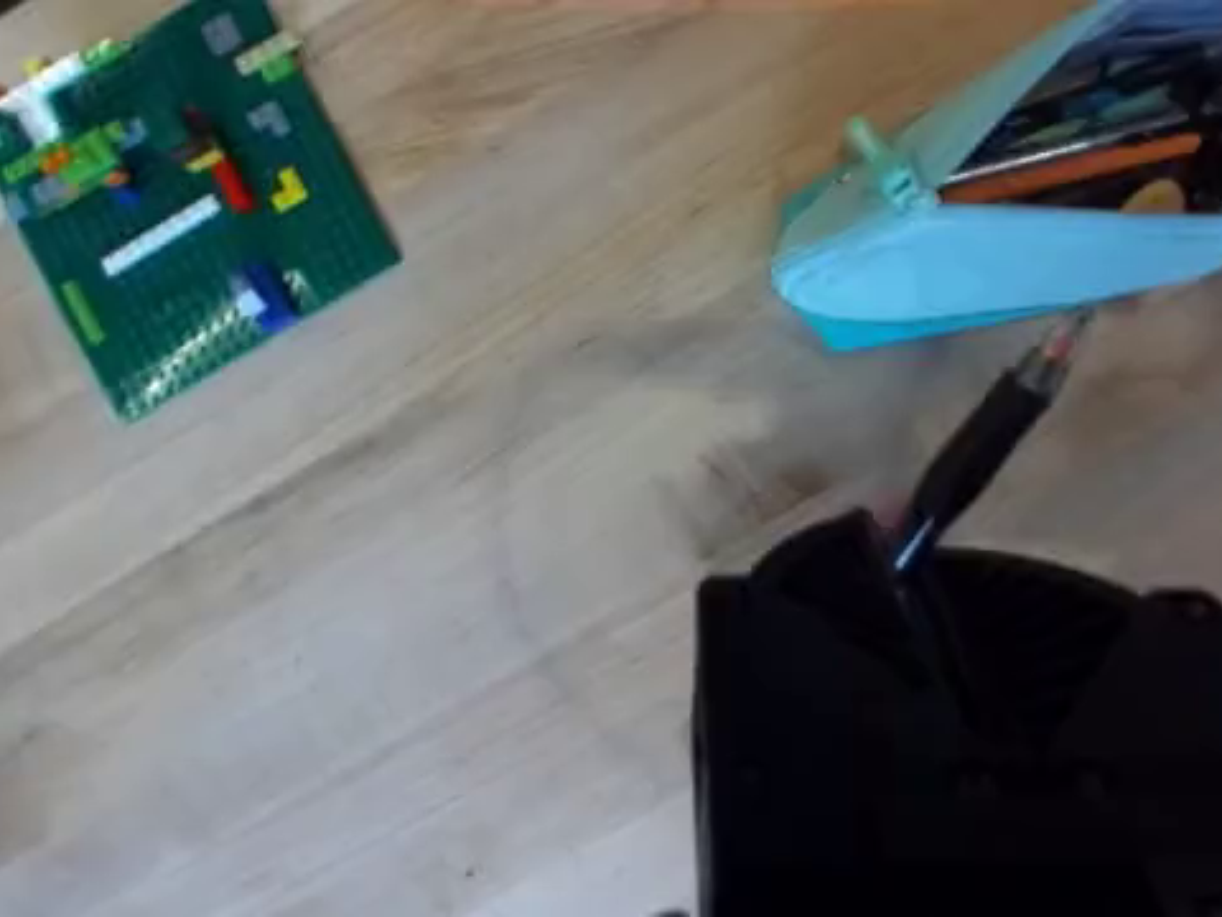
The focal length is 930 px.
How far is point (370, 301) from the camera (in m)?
0.45
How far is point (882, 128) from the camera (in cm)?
43.8
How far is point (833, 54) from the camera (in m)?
0.44
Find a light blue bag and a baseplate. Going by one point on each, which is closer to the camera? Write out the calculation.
Light blue bag: pixel (902, 266), depth ~ 38.1 cm
Baseplate: pixel (161, 327), depth ~ 45.7 cm
Compare the depths: 38.1 < 45.7
Closer to the camera: light blue bag
